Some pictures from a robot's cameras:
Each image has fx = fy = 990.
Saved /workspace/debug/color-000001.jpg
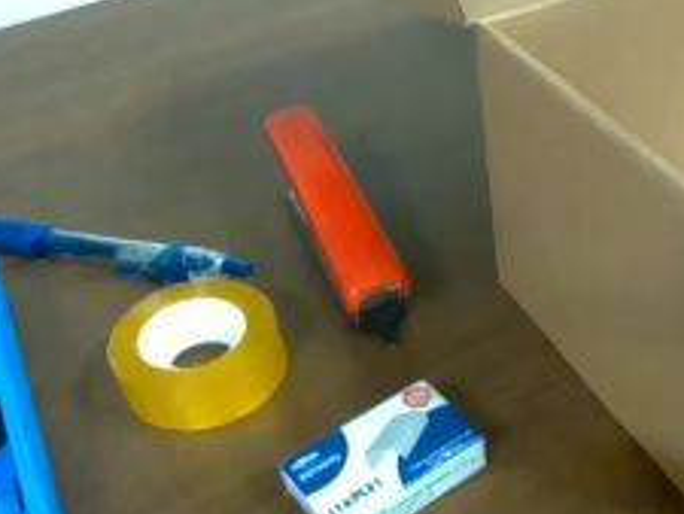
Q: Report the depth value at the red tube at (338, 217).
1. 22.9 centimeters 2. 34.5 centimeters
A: 2
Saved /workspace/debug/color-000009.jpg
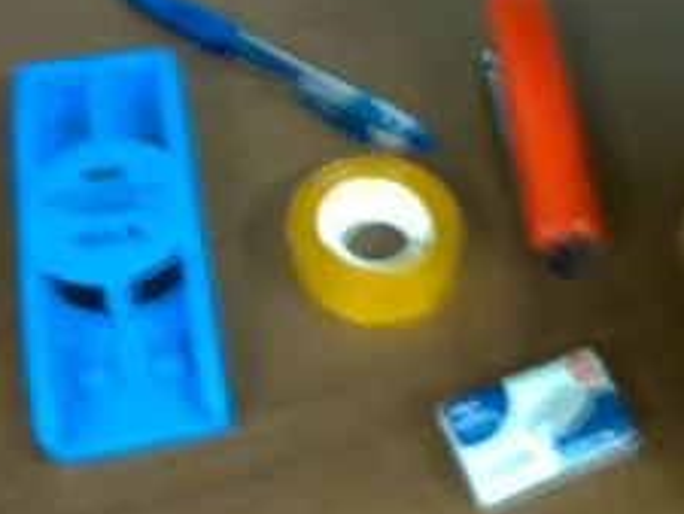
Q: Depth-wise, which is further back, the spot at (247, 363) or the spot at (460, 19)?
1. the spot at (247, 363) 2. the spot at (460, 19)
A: 2
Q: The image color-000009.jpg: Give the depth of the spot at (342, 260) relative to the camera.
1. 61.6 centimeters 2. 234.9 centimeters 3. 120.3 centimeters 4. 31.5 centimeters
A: 4
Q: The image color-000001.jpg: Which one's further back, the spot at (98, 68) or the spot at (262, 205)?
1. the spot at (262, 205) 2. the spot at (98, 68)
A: 2
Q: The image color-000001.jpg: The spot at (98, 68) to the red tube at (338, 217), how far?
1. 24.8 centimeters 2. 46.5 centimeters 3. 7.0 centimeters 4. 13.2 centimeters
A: 1
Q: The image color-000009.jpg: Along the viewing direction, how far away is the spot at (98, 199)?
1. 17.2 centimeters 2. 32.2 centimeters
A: 2
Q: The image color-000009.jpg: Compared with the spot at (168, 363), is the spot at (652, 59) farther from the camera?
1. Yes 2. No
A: 1
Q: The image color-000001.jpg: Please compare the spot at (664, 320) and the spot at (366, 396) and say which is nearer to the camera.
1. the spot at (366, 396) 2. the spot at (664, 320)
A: 2
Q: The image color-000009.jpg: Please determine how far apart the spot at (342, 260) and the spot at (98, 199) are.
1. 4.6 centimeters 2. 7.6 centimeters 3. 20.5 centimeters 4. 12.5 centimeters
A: 2
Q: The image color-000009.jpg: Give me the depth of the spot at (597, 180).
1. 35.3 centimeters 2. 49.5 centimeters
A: 1
